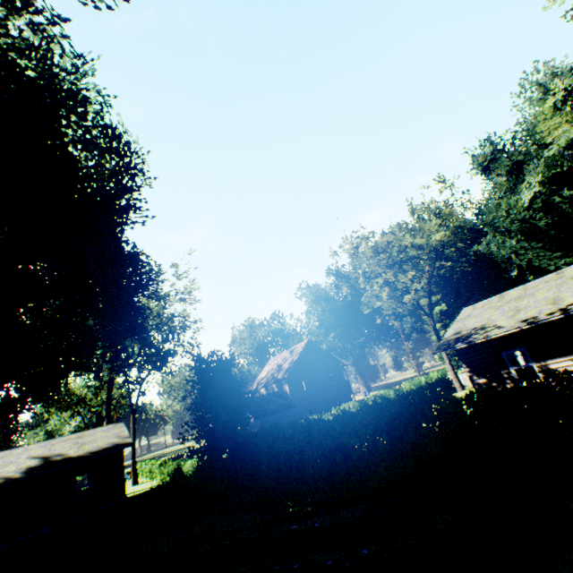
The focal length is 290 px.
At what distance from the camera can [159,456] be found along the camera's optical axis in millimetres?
75625

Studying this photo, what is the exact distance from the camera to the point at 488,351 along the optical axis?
14.8 meters

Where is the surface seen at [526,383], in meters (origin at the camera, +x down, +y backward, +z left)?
(2.42, -7.13, -5.98)

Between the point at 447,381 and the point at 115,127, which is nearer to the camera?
the point at 115,127

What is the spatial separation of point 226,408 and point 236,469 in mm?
3190

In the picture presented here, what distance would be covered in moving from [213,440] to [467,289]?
73046 millimetres

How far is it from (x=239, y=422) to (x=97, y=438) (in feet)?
55.0

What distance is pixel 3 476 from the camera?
18703 millimetres

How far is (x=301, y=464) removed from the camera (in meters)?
12.2

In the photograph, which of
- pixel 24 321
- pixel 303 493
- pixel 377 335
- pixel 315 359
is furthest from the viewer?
pixel 377 335

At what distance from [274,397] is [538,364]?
95.4 feet

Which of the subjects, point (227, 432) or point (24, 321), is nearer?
point (227, 432)

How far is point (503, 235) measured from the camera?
45.4 meters

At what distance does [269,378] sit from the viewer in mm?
41500

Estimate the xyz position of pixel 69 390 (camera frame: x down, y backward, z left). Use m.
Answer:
(18.66, -51.25, 38.84)

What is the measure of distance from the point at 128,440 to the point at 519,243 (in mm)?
62466

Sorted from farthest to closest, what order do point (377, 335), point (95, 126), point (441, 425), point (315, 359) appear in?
point (377, 335) → point (315, 359) → point (95, 126) → point (441, 425)

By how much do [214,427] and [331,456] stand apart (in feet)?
23.8

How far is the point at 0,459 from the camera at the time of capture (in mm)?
21312

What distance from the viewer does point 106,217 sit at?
12578mm

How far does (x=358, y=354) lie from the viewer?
78125mm

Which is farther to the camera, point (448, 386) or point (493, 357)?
point (448, 386)

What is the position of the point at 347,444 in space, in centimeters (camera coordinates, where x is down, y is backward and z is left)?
(544, -987, -211)
